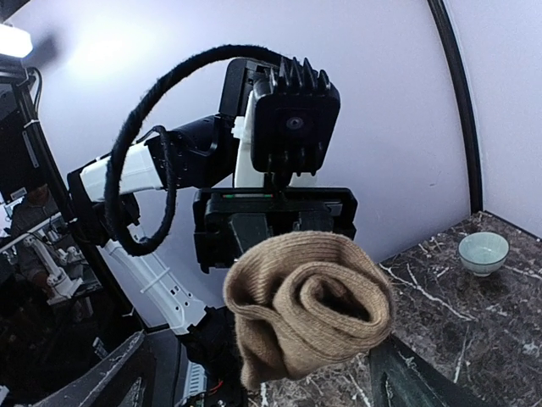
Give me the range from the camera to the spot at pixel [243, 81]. about 211 millimetres
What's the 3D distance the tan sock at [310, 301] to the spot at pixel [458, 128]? about 800 millimetres
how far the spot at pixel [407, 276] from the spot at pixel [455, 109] about 457 millimetres
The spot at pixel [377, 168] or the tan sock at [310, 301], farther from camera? the spot at pixel [377, 168]
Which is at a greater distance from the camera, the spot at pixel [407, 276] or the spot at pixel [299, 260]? the spot at pixel [407, 276]
